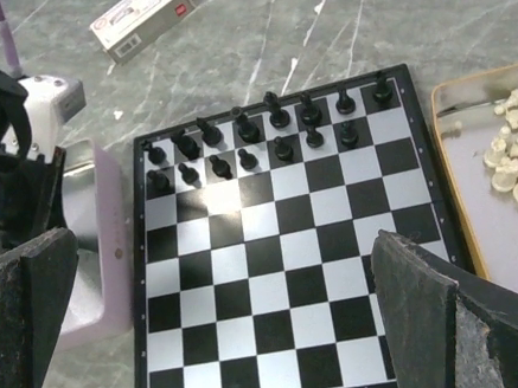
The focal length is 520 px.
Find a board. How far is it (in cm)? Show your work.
Pixel: (263, 342)
Endpoints: (134, 267), (455, 225)
Size in pixels = √((455 - 134)² + (267 - 225)²) = 324 px
Physical size ≈ 27.9 cm
Depth = focal length × physical size / size in pixels = 520 × 27.9 / 324 = 44.8 cm
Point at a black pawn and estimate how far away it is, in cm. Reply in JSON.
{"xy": [276, 114], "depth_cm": 48.2}
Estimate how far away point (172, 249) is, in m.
0.470
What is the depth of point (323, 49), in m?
0.533
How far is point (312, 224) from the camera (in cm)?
43.7
